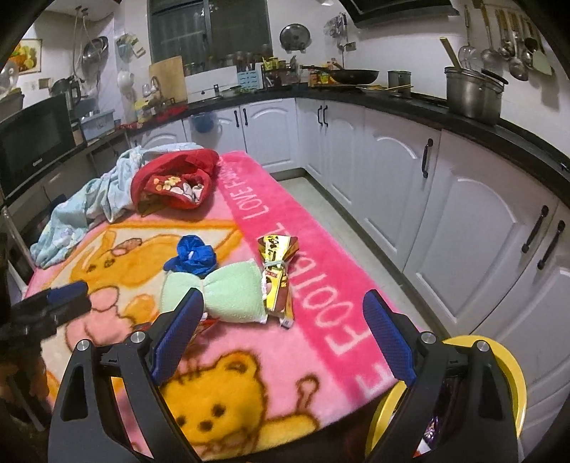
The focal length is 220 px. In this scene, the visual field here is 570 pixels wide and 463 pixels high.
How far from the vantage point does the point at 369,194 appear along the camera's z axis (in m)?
0.932

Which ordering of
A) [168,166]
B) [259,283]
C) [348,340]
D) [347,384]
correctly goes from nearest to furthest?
[347,384] → [348,340] → [259,283] → [168,166]

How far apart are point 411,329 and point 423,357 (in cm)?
1.6

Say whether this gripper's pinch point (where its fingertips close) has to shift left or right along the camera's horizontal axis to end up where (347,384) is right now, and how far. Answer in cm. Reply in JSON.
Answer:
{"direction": "right", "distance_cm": 6.2}

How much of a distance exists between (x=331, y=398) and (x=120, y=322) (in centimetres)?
29.3

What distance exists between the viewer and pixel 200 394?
16.8 cm

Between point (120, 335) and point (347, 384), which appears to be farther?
point (120, 335)

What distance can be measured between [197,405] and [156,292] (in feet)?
0.590

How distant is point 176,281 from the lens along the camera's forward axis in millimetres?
245

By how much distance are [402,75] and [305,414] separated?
4.264 feet

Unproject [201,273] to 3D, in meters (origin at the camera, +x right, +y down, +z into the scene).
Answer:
(-0.113, 0.055, 0.284)

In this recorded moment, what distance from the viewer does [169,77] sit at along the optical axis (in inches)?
54.05

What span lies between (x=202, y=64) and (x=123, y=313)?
84.90 inches

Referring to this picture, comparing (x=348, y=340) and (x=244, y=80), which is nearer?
(x=348, y=340)

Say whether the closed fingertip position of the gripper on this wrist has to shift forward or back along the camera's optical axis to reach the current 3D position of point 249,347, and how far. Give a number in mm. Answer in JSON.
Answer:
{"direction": "forward", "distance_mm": 84}

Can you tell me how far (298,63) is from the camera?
5.323 feet

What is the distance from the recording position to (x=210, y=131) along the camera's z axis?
1349mm

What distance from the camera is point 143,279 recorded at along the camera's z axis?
29.9 cm

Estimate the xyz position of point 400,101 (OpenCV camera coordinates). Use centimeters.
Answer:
(39.7, -44.9, 56.3)

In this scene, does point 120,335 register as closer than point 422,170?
Yes

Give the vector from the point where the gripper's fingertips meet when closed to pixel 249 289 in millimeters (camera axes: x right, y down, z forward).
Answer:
(-39, 27, 114)

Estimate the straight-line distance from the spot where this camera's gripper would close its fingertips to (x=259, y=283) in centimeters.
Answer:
13.1

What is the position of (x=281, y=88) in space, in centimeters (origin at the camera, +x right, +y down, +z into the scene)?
(-1.3, -123.6, 157.4)

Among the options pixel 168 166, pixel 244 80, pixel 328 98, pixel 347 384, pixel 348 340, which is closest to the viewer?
pixel 347 384

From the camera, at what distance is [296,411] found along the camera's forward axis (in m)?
0.154

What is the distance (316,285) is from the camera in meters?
0.273

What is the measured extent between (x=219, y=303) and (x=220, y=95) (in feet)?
6.570
